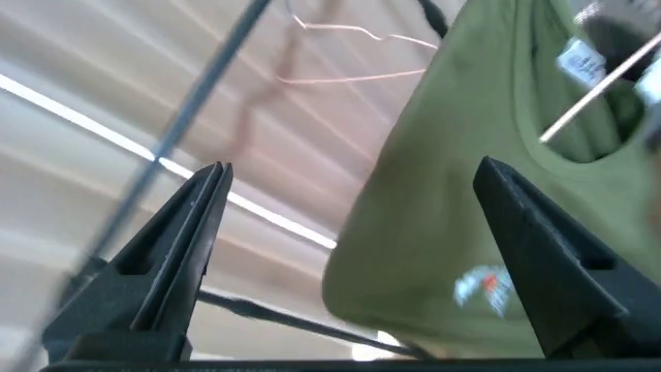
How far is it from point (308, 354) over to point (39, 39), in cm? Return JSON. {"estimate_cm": 109.7}
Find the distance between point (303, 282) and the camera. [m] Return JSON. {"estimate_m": 1.066}
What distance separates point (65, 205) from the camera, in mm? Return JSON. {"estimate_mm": 622}
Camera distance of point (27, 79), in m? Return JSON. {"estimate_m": 0.535}
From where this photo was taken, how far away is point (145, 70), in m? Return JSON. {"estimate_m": 0.628}
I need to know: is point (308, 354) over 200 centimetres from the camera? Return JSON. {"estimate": false}
